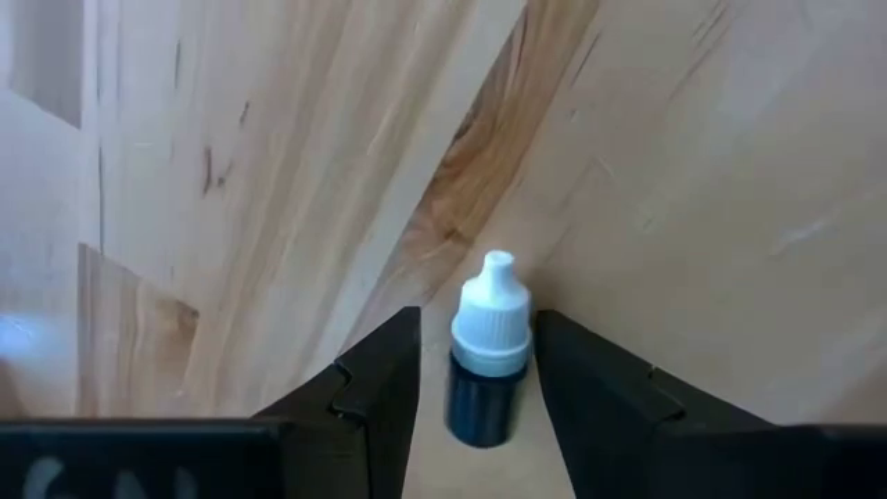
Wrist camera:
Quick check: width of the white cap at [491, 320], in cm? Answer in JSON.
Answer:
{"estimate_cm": 1.5}
